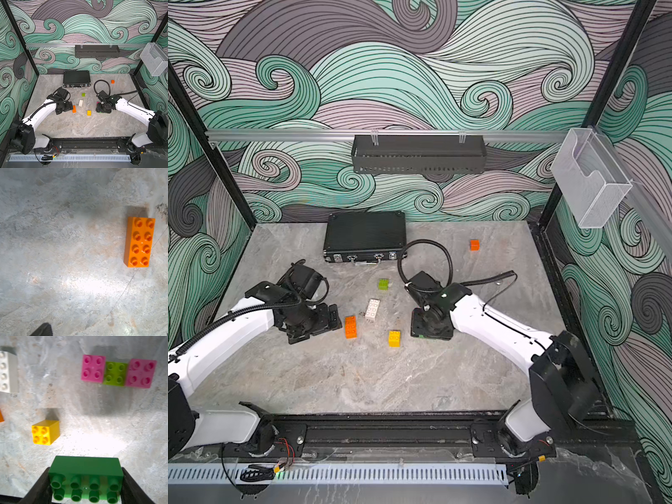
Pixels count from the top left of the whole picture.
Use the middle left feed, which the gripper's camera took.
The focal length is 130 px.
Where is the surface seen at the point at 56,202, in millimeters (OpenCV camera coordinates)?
(-31, -54, 162)

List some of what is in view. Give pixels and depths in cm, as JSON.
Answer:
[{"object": "orange oblong brick", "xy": [139, 242], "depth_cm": 15.7}]

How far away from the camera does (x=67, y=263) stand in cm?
18.1

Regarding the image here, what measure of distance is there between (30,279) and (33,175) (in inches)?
4.61

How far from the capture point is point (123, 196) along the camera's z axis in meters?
0.16

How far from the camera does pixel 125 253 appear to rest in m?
0.17

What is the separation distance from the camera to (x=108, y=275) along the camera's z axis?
0.19 metres

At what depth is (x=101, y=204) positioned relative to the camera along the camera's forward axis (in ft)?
0.54

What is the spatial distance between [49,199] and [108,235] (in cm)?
8.2

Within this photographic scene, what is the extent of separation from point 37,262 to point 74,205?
0.08 meters

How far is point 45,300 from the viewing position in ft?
0.64

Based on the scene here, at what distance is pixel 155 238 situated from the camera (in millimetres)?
176

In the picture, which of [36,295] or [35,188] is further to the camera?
[36,295]

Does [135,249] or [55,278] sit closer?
[135,249]

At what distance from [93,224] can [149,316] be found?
0.607 ft

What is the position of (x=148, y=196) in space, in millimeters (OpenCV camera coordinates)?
(88, -72, 162)

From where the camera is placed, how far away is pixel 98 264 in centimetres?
18.3
